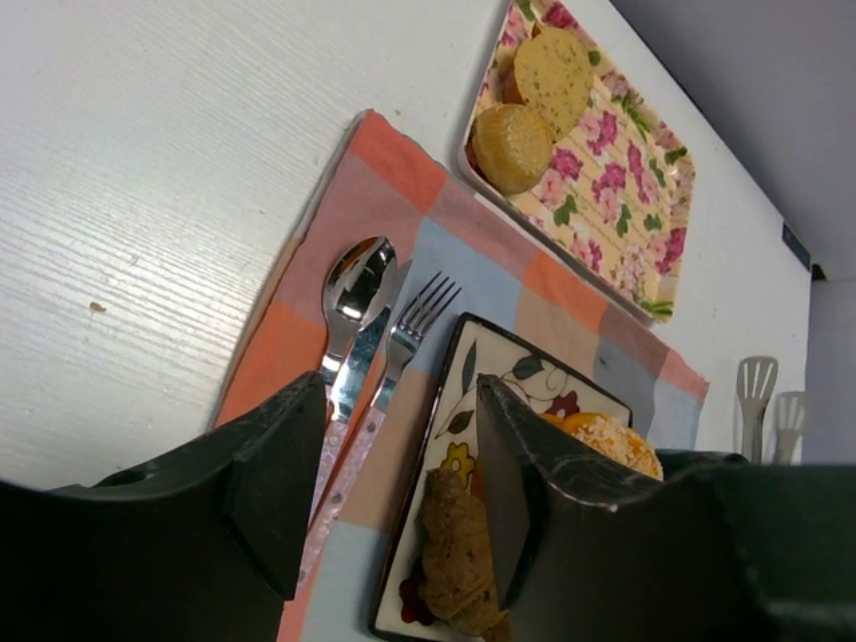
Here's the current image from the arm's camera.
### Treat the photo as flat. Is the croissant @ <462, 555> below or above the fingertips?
below

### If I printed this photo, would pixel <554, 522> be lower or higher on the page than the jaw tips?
lower

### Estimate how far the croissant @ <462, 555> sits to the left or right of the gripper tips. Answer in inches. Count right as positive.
1.2

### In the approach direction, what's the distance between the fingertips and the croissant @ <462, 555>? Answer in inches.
0.2

